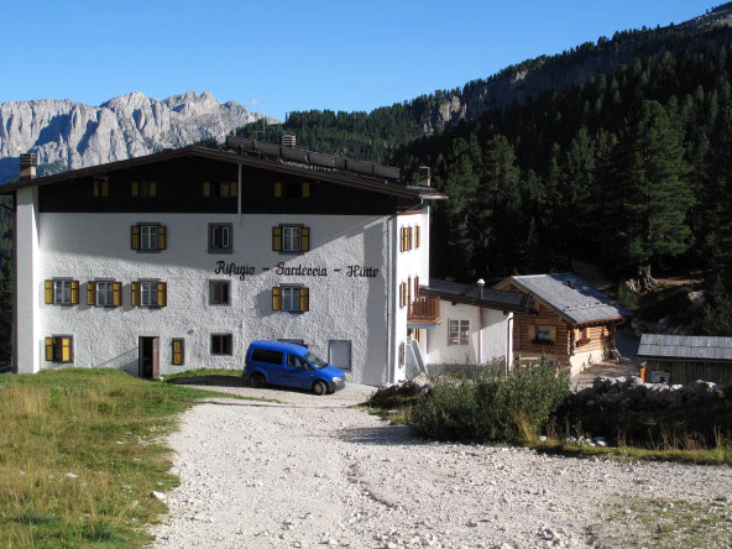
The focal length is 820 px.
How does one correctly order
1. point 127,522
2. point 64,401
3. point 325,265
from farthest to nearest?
1. point 325,265
2. point 64,401
3. point 127,522

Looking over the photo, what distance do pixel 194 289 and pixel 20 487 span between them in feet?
76.6

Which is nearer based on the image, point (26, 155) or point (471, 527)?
point (471, 527)

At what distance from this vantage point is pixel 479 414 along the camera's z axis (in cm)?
1699

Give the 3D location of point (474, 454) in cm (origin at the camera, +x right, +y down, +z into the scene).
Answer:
(202, 336, 1542)

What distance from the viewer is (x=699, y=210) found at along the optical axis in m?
60.4

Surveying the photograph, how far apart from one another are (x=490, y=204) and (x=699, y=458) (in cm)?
5922

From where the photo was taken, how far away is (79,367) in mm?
35151

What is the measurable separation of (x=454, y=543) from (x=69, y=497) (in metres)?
5.25

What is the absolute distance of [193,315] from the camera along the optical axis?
34726 millimetres

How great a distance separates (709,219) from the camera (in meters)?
56.9

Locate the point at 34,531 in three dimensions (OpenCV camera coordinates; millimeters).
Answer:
(-3884, 3001, 9645)

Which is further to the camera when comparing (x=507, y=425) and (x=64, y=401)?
(x=64, y=401)

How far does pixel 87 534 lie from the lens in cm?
974

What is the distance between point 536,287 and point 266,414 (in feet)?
86.6

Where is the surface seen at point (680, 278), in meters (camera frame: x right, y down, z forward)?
(22.52, 0.31, 59.14)

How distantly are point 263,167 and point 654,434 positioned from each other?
21.4m

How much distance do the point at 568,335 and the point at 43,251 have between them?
26696 mm

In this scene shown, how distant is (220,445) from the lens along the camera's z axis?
16925 millimetres

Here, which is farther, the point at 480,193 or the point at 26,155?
the point at 480,193

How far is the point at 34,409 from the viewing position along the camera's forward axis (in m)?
19.3

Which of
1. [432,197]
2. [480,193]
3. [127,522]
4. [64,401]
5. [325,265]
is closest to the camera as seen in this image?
[127,522]

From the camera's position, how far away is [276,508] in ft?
38.7
